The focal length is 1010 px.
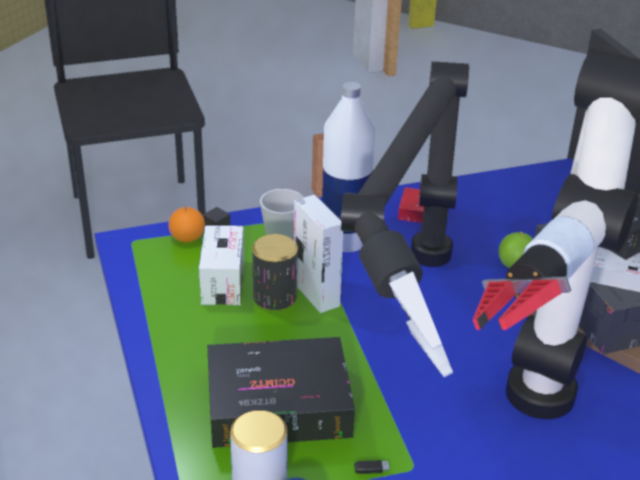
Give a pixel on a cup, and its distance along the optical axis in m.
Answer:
(279,211), 1.862 m

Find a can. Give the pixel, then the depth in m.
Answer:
[274, 272], 1.642 m

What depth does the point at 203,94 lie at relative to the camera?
433.5 cm

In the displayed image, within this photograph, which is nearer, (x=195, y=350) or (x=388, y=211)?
(x=195, y=350)

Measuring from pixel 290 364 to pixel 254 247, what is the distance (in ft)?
0.778

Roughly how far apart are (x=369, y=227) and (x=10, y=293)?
2.063 meters

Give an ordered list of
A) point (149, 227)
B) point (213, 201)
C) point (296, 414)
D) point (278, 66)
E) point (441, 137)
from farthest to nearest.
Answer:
point (278, 66) > point (213, 201) > point (149, 227) > point (441, 137) > point (296, 414)

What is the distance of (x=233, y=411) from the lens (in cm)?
142.1

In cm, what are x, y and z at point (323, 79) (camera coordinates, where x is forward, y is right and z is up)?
(447.8, 1.5, 70.8)

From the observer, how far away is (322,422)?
143.8 centimetres

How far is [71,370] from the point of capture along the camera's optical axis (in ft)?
9.608

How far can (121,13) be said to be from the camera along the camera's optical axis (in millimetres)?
3331

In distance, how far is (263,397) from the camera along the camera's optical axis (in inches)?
56.87

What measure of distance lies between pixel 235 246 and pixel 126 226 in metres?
1.891

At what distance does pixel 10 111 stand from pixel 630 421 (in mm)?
3278

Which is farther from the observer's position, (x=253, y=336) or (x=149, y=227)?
(x=149, y=227)

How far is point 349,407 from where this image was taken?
1.433m

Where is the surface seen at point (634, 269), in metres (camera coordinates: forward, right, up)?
(1.571, 0.487, -0.046)

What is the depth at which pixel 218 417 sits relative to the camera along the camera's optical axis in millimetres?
1410
